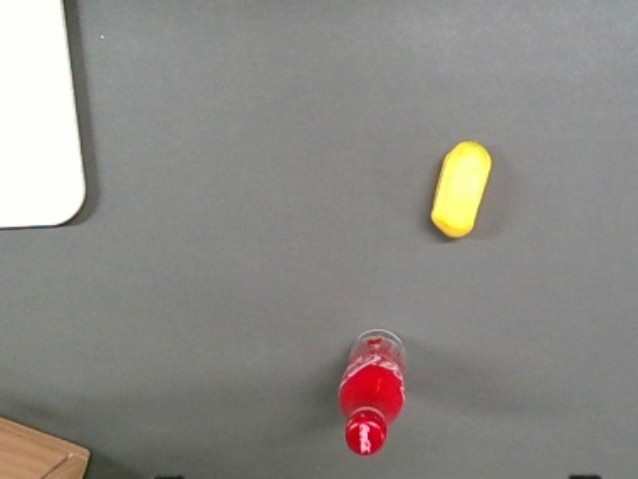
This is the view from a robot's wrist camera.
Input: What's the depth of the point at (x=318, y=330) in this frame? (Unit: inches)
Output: 24.2
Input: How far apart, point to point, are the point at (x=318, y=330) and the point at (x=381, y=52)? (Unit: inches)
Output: 10.2
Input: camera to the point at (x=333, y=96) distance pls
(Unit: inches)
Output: 23.2
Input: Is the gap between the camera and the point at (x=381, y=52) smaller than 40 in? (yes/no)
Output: Yes.
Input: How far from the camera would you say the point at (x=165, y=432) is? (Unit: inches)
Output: 25.3
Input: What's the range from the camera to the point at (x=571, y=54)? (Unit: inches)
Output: 22.0
